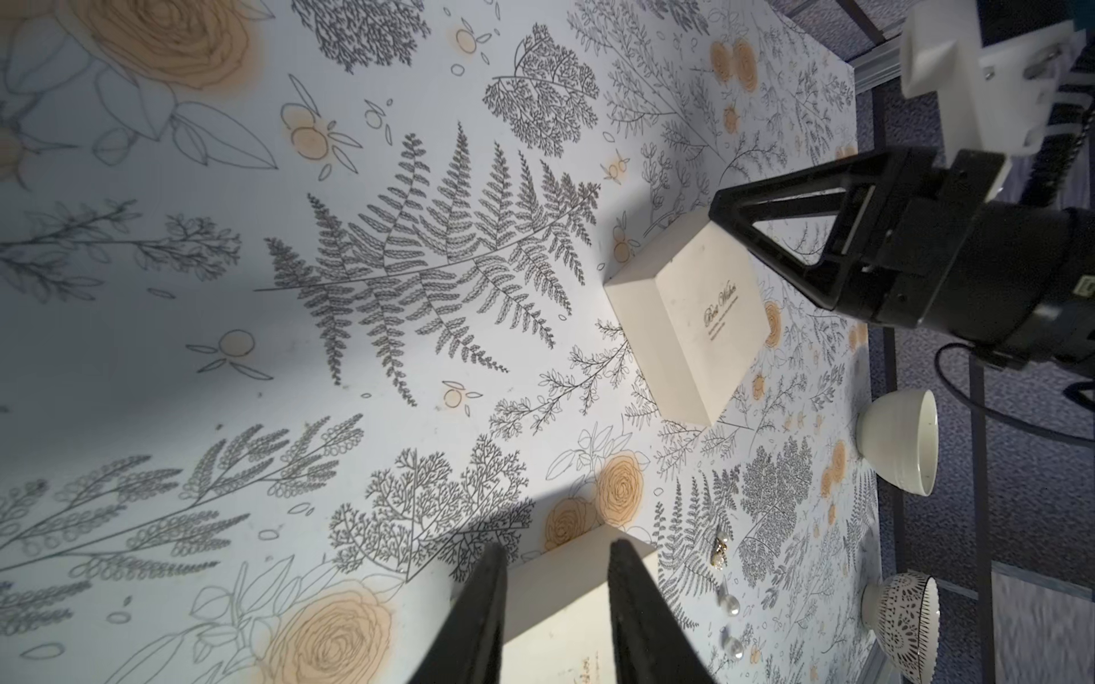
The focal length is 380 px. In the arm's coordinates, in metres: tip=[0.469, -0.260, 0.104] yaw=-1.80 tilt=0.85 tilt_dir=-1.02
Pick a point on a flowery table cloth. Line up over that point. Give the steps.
Flowery table cloth: at (328, 205)
Spot straight below the gripper: (428, 485)
Error right in the picture ≈ -0.040 m
Error up in the picture ≈ 0.098 m
Picture right, in the arm's axes = (cos(yaw), sin(yaw)) = (cos(-1.80), sin(-1.80)) = (-0.227, -0.974)
Picture up, in the arm's axes = (-sin(yaw), cos(yaw)) = (0.974, -0.227)
Move = error right × picture right + error up × picture up = -0.040 × (-0.227, -0.974) + 0.098 × (0.974, -0.227) = (0.105, 0.017) m
Goal = tip + move = (0.469, -0.260) + (0.105, 0.017) = (0.574, -0.243) m
Distance to move = √(0.105² + 0.017²) = 0.106 m
Lined up before the move (within 0.02 m)? 0.106 ≥ 0.02, so no
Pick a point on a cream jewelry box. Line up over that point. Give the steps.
Cream jewelry box: at (682, 293)
Spot straight below the gripper: (428, 485)
Error right in the picture ≈ 0.120 m
Error up in the picture ≈ 0.083 m
Picture right, in the arm's axes = (cos(yaw), sin(yaw)) = (cos(-1.80), sin(-1.80)) = (-0.227, -0.974)
Picture up, in the arm's axes = (-sin(yaw), cos(yaw)) = (0.974, -0.227)
Move = error right × picture right + error up × picture up = 0.120 × (-0.227, -0.974) + 0.083 × (0.974, -0.227) = (0.054, -0.136) m
Goal = tip + move = (0.469, -0.260) + (0.054, -0.136) = (0.523, -0.396) m
Distance to move = √(0.054² + (-0.136)²) = 0.146 m
Lined up before the move (within 0.02 m)? 0.146 ≥ 0.02, so no
